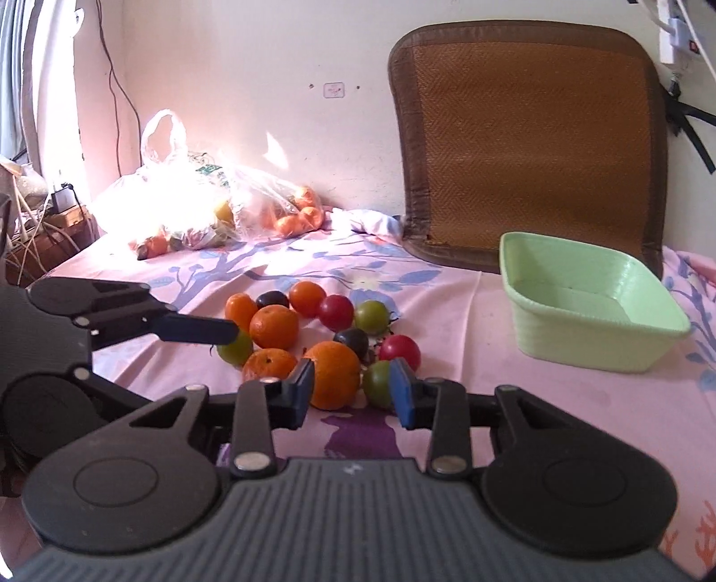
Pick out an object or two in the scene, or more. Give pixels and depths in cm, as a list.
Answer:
- plastic bags (179, 210): 45.6 cm

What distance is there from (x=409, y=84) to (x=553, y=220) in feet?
0.842

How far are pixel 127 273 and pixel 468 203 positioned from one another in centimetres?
46.9

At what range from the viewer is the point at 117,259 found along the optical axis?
0.422 meters

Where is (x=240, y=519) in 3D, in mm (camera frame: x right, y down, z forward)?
(-17, 36, 41)

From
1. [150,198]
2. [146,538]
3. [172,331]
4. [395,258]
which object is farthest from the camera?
[150,198]

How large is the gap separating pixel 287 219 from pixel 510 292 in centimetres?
34.1

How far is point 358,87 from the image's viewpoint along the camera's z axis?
40.9 cm

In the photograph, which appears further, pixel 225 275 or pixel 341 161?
pixel 341 161

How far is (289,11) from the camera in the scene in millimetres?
378

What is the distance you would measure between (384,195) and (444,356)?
0.310 m

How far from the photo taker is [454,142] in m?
0.386

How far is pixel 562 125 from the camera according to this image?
0.311 meters

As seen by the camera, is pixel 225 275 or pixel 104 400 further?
pixel 225 275

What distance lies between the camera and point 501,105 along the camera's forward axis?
33.6 centimetres

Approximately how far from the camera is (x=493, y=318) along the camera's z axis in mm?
268

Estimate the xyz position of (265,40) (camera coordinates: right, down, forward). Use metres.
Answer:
(-0.138, -0.398, 0.416)

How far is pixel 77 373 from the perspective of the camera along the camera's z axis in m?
0.102
